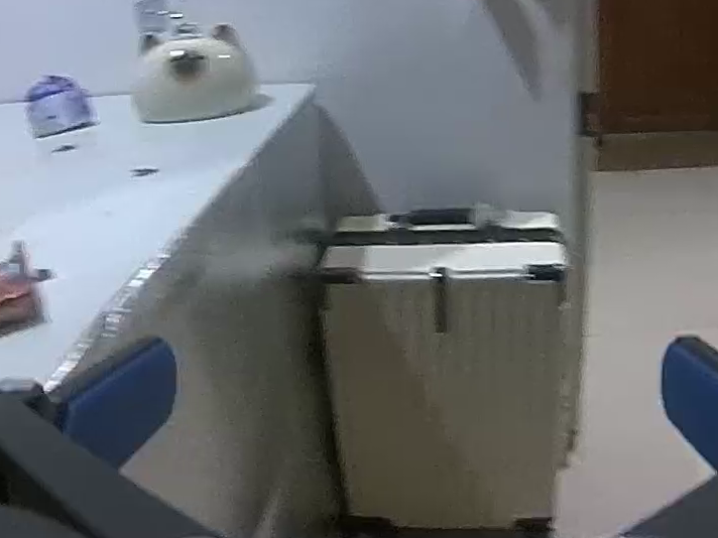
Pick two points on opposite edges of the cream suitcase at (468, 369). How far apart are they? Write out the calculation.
True span ≈ 35.7 cm
Opposite edges: (328, 376), (575, 364)
Apparent span = √((575 − 328)² + (376 − 364)²) = 247 px
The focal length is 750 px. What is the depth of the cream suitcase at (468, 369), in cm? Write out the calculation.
Distance = focal length × true span / apparent span = 750 × 35.7 / 247 = 108.4 cm
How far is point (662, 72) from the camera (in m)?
3.197
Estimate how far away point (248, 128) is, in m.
0.926
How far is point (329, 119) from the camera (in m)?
1.184
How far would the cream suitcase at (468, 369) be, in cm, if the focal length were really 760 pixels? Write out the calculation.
Distance = focal length × true span / apparent span = 760 × 35.7 / 247 = 109.8 cm
